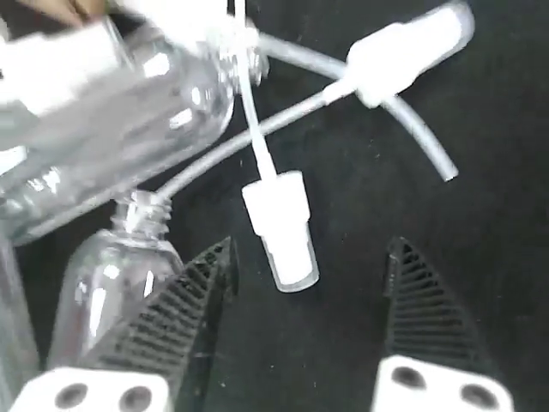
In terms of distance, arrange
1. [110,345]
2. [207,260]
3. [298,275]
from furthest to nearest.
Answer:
1. [298,275]
2. [207,260]
3. [110,345]

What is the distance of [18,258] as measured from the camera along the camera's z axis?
162 mm

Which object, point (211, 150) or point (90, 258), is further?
point (211, 150)

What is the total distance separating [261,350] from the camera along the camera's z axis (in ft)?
0.532

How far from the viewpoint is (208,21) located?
0.490 feet

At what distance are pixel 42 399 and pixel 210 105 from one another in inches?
4.15

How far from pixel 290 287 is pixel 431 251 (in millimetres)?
63

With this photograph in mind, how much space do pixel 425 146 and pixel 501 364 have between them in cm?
9.6

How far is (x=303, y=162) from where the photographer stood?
0.542 feet

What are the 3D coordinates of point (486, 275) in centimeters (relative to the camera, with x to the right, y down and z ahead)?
(9.1, 3.1, 16.3)

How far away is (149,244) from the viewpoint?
136mm

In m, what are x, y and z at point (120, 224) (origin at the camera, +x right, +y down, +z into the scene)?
(-0.052, 0.008, 0.135)

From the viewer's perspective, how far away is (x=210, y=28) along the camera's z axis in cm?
14.8

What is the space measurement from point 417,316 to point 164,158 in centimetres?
10.3

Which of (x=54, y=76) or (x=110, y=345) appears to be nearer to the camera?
(x=110, y=345)

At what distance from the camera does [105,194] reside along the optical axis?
0.147 metres

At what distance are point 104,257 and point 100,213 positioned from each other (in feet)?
0.125

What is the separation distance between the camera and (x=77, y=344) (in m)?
0.127

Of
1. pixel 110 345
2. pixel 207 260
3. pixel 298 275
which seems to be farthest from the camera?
pixel 298 275

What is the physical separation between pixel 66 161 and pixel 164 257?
0.049 metres

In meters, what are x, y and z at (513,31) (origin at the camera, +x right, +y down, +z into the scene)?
(0.104, -0.072, 0.164)

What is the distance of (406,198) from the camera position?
164mm
